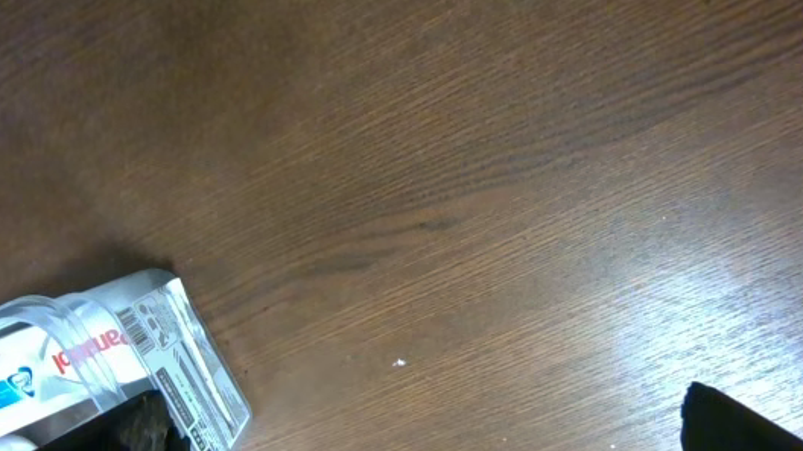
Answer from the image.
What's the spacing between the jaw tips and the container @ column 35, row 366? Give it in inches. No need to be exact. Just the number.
10

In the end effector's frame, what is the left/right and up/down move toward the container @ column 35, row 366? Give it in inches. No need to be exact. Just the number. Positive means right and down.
[-8, 4]

